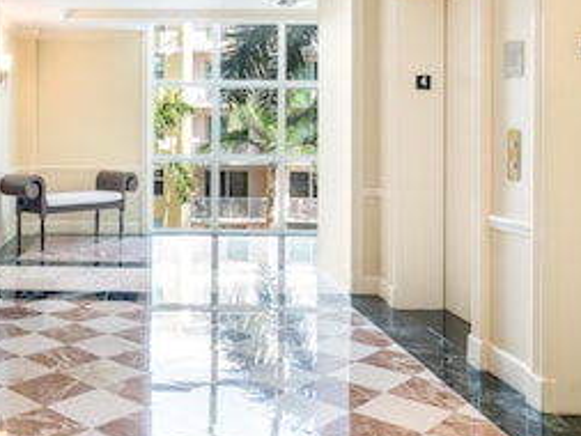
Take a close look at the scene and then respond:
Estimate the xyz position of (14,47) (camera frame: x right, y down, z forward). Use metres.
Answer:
(-3.56, -2.21, 8.24)

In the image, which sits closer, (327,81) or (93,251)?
(327,81)

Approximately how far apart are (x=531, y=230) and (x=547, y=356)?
56 cm

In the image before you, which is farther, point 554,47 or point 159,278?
point 159,278

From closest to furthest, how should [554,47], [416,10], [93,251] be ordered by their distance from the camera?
[554,47], [416,10], [93,251]

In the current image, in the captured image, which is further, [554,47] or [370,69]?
[370,69]

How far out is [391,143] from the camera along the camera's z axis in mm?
5302

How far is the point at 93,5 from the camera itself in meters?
6.79

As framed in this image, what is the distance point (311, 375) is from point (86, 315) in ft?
5.56

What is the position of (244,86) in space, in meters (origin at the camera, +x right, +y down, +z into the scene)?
(-0.61, -1.70, 8.79)

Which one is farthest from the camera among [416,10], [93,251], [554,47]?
[93,251]

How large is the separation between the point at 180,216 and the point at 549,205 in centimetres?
604

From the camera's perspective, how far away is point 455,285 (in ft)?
17.3

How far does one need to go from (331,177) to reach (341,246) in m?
0.60

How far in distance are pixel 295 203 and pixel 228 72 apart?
6.16 feet

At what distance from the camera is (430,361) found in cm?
419

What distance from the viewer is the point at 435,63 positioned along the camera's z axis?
17.2 ft

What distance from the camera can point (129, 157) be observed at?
8.73 meters

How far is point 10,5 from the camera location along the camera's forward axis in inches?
265

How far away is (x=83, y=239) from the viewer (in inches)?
312

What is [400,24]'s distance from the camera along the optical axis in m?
5.17

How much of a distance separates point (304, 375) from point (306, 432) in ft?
2.30

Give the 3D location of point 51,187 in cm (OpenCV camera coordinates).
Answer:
(-316, -39, 869)
